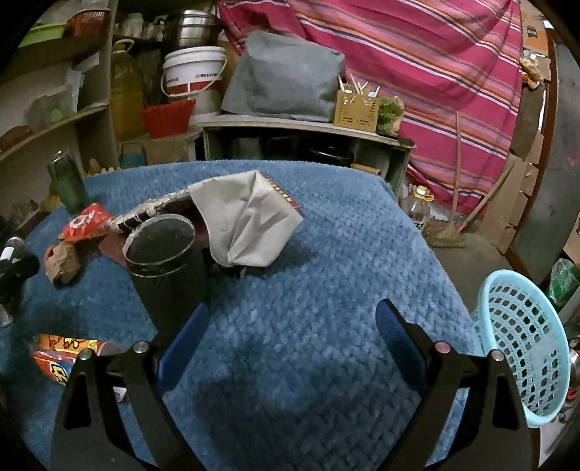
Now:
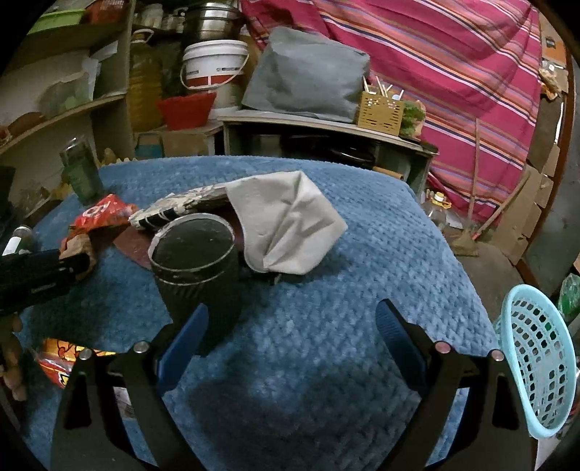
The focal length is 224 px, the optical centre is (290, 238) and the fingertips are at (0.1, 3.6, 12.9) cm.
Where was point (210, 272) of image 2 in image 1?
[173, 264]
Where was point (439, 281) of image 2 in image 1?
[406, 269]
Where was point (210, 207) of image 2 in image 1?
[179, 209]
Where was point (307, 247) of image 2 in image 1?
[266, 241]
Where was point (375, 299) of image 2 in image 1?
[338, 289]
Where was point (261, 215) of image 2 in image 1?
[222, 213]
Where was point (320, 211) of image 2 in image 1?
[274, 206]
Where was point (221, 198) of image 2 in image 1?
[186, 199]
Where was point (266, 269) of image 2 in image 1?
[231, 263]
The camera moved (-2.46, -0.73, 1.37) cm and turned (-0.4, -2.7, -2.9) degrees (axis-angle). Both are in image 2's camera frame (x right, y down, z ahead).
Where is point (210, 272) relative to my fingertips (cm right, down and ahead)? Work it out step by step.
Match in image 1: (173, 264)
Lens distortion: too large to triangulate
Depth by eye ≈ 11.3 cm
Right of the camera ≈ -4.3 cm
Down from the camera ≈ 1.8 cm
Offset = (right, down, depth) − fingertips = (-4.3, 1.8, 11.3) − (0.1, 3.6, 12.9) = (-4.4, -1.8, -1.6) cm
Between the fingers? no
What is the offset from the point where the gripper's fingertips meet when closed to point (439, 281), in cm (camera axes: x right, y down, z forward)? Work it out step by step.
Match in image 1: (406, 269)
Lens distortion: too large to triangulate
Depth by eye ≈ 19.9 cm
Right of the camera ≈ 16.0 cm
Down from the camera ≈ 4.6 cm
Offset = (right, down, depth) − fingertips = (16.0, 4.6, 19.9) − (0.1, 3.6, 12.9) = (15.9, 1.0, 7.0) cm
Between the fingers? no
